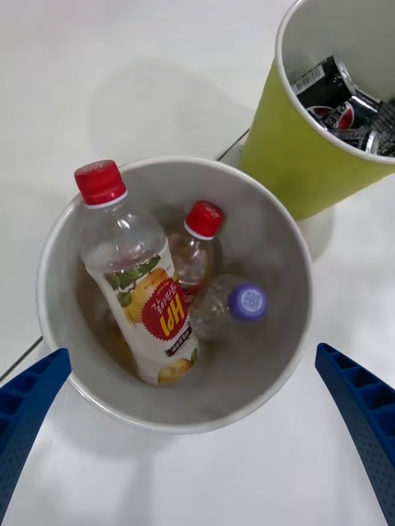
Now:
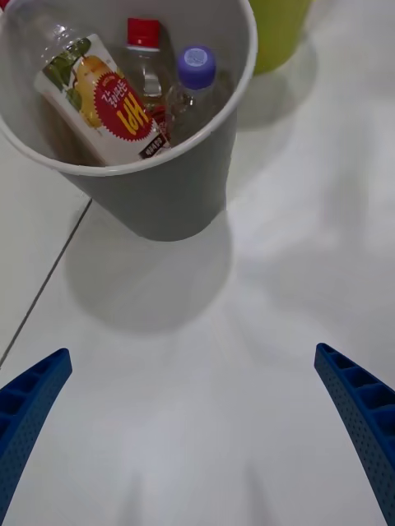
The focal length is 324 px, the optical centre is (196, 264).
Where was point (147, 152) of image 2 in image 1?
[173, 349]
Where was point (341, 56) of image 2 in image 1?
[351, 231]
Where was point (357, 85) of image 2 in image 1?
[356, 265]
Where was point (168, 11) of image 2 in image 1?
[234, 209]
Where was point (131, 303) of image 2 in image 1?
[95, 418]
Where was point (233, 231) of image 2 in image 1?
hidden
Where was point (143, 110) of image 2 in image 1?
[182, 306]
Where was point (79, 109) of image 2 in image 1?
[124, 306]
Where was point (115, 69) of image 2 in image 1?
[172, 274]
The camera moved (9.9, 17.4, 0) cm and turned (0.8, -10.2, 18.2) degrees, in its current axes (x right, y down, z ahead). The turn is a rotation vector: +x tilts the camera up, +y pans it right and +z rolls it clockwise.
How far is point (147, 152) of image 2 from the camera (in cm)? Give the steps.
Same point in image 1: (173, 349)
Lens distortion: small
With the camera's turn undone = (173, 349) rotated by (-0.8, 10.2, -18.2) degrees = (259, 349)
Disparity in y = 349 - 152 = 197 px
Pixels from centre = 349 - 264 = 85 px
Depth = (focal length * move down - pixels from centre * move ahead) / disparity = (324 * 17.4 - 85 * 0) / 197 = (5637.6 - 0) / 197 = 5637.6 / 197 = 28.6 cm
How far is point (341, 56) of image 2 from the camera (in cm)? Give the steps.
Same point in image 1: (351, 231)
Lens distortion: small
With the camera's turn undone = (351, 231) rotated by (-0.8, 10.2, -18.2) degrees = (408, 171)
Disparity in y = 171 - 56 = 115 px
Pixels from centre = 171 - 264 = -93 px
Depth = (focal length * move down - pixels from centre * move ahead) / disparity = (324 * 17.4 - (-93) * 0) / 115 = (5637.6 - 0) / 115 = 5637.6 / 115 = 49.0 cm
